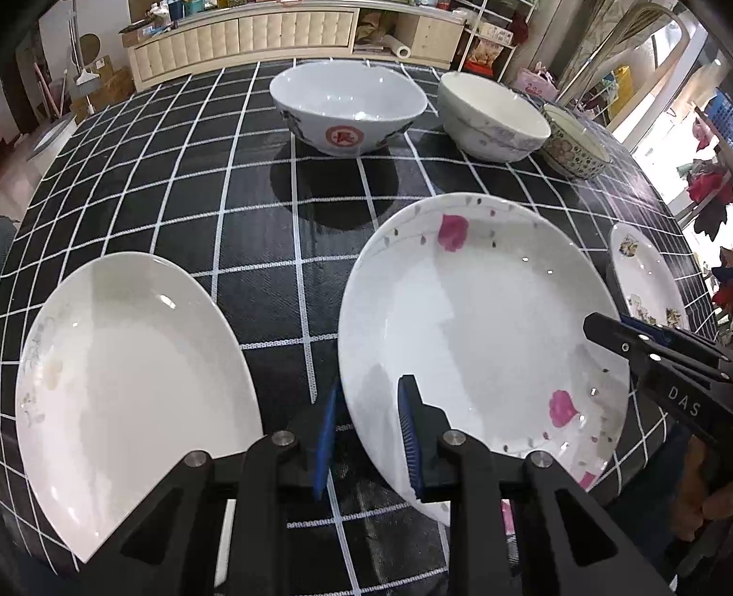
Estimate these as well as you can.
In this picture, how far from the camera is point [377, 417]? about 0.113 m
In this picture, how far from the camera is the plain white plate at [125, 386]? about 0.109 m
In this picture, how far from the camera is point [420, 62]? about 1.217 m
In this picture, how far from the camera is the table at [249, 282]? about 0.154 m
In this picture, how far from the camera is point [533, 142]? about 0.187 m
In this picture, how far from the camera is point [227, 245]? about 0.162 m
Range to point [373, 393]? about 0.118 m
Does the camera see point [241, 437] from a shorter distance than point [574, 107]? Answer yes or no. yes
